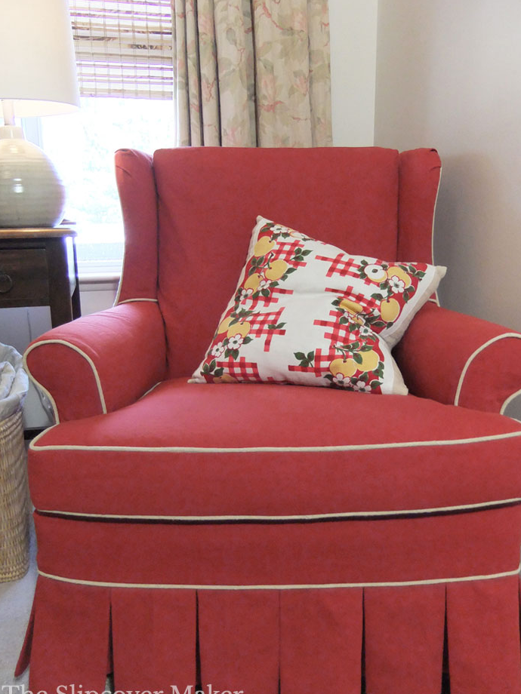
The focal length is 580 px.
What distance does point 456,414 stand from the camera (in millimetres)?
961

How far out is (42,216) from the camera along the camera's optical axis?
1488mm

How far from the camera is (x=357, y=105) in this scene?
209 centimetres

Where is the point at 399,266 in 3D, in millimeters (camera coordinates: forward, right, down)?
(1260, 303, -176)

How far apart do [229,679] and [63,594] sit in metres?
0.31

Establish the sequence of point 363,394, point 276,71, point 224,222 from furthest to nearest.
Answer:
point 276,71 → point 224,222 → point 363,394

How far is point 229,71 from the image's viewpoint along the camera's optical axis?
1.83 meters

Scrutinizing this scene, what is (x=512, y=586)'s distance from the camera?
3.10ft

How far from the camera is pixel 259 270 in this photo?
4.21 feet

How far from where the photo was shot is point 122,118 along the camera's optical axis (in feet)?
6.94

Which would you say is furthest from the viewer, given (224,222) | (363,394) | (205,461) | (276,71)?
(276,71)

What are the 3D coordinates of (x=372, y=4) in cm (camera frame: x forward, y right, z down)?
(203, 39, -120)

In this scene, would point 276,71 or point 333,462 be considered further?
point 276,71

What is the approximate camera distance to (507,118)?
4.43 ft

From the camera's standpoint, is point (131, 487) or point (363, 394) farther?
point (363, 394)

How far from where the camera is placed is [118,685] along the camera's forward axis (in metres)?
0.95

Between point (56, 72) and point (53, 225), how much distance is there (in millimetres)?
379

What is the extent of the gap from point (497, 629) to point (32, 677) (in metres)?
0.77

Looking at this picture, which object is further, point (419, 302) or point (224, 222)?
point (224, 222)

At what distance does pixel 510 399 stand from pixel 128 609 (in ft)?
2.42

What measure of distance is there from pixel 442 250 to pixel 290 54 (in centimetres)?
82

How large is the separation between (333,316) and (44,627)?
0.75 m

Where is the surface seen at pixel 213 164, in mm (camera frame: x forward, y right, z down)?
(1504, -123, -474)
